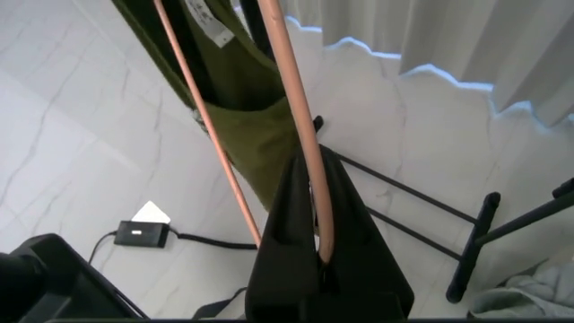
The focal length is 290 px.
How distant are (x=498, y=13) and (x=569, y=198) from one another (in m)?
0.70

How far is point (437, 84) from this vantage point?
126.8 centimetres

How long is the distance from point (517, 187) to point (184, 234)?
4.087 feet

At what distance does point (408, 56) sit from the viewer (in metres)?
1.24

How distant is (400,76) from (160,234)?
48.49 inches

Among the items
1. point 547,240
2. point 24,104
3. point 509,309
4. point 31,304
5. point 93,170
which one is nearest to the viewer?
point 31,304

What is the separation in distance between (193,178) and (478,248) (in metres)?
1.10

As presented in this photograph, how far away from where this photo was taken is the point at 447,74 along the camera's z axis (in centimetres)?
125.8

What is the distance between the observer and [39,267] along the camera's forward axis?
406mm

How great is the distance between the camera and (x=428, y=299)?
3.007 feet

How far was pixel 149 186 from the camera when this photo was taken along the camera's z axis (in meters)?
1.29

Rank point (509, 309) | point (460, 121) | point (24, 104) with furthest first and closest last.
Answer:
point (24, 104)
point (460, 121)
point (509, 309)

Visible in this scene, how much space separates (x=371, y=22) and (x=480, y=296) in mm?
1131

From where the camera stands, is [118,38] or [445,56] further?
[118,38]

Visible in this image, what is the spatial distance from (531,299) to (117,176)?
1.48 metres

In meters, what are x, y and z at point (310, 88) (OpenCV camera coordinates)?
(0.124, -0.344, 1.379)

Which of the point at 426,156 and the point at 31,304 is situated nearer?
the point at 31,304

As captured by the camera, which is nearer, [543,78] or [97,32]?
[543,78]

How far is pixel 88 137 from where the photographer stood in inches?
58.32

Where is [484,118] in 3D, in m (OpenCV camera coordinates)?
(0.805, -0.169, 1.156)

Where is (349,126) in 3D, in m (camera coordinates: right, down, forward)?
(0.278, -0.146, 1.250)

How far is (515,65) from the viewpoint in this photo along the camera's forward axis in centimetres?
102.6

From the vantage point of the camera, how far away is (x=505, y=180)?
3.394 ft
